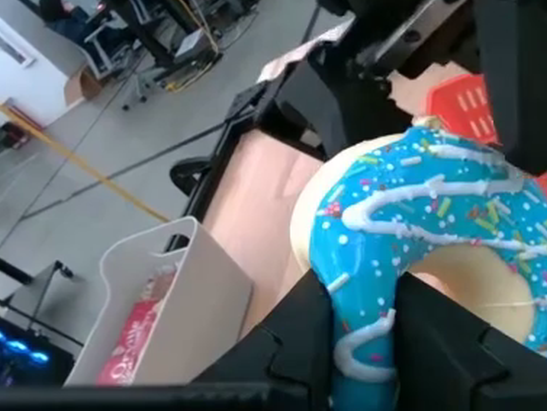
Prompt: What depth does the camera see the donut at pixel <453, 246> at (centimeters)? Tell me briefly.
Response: 10 cm or so.

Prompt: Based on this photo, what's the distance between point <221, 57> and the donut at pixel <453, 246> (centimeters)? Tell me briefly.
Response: ~423 cm

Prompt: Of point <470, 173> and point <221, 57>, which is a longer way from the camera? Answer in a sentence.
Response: Point <221, 57> is more distant.

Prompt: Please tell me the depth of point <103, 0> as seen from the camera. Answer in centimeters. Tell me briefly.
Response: Close to 399 cm.

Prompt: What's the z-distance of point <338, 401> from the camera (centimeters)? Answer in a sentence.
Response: I'd estimate 9 cm.

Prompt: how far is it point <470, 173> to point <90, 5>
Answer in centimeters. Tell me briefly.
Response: 503 cm or so.

